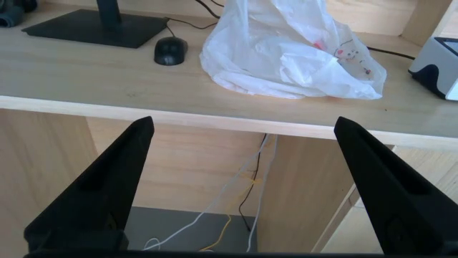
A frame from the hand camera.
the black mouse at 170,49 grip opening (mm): 46
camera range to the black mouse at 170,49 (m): 0.371
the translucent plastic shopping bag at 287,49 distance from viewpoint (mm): 243
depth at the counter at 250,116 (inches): 10.5
